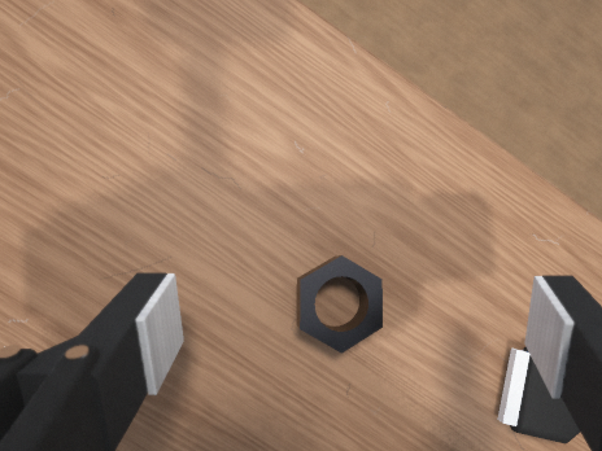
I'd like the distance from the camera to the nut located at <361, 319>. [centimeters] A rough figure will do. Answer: About 20 centimetres
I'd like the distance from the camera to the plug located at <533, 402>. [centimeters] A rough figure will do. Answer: About 21 centimetres
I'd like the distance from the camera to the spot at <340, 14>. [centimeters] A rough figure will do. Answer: About 121 centimetres
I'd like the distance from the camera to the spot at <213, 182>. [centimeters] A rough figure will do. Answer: About 22 centimetres
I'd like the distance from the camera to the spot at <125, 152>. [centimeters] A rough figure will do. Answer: About 21 centimetres
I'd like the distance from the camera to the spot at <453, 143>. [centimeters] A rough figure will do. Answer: About 23 centimetres
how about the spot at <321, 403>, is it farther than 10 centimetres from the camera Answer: Yep
